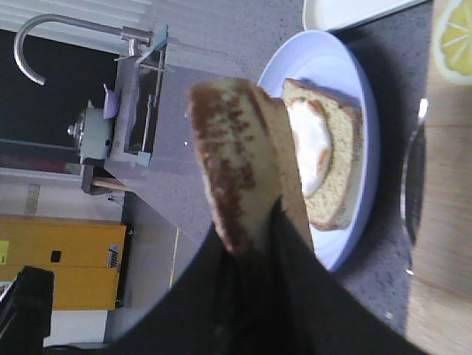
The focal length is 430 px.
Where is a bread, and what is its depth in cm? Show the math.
Position in the image: (243, 144)
Opposite edges: (231, 78), (264, 252)
Size in the image = √((264 - 231)² + (252 - 78)²) = 177 px
True size ≈ 4.2 cm
Distance = focal length · true size / size in the image = 430 · 4.2 / 177 = 10.2 cm
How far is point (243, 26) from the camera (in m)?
0.631
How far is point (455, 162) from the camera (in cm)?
24.4
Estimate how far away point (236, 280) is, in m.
0.091
